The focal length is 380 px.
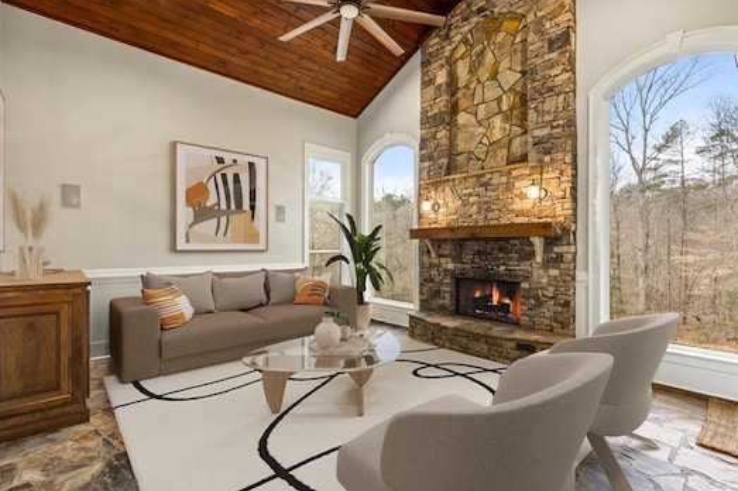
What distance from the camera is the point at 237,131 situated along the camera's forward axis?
5285 mm

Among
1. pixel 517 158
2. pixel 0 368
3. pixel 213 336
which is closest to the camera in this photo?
pixel 0 368

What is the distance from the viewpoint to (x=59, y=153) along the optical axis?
4080 mm

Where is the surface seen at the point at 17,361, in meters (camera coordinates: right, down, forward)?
(-2.20, 0.74, 2.49)

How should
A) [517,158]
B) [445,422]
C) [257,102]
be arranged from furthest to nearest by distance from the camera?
1. [257,102]
2. [517,158]
3. [445,422]

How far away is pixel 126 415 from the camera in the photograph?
2761 millimetres

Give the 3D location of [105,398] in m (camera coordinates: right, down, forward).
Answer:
(-2.11, 1.23, 3.13)

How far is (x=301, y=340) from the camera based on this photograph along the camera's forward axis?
3.29 meters

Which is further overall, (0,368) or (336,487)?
(0,368)

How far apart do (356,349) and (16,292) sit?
7.23 feet

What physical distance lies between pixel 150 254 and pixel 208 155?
141cm

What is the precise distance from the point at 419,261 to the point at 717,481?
3.81m

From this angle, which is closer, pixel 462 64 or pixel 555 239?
pixel 555 239

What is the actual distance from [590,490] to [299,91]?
222 inches

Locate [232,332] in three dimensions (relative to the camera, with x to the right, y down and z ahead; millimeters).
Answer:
(-1357, 870, 3860)

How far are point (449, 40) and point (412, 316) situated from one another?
12.4 feet

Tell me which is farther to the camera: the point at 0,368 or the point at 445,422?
the point at 0,368

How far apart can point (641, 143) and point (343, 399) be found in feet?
12.1

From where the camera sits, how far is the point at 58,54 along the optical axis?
407 centimetres

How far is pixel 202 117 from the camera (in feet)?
16.3

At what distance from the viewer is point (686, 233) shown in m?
3.35

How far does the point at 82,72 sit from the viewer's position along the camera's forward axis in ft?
13.8

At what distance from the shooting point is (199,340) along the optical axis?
12.0 ft
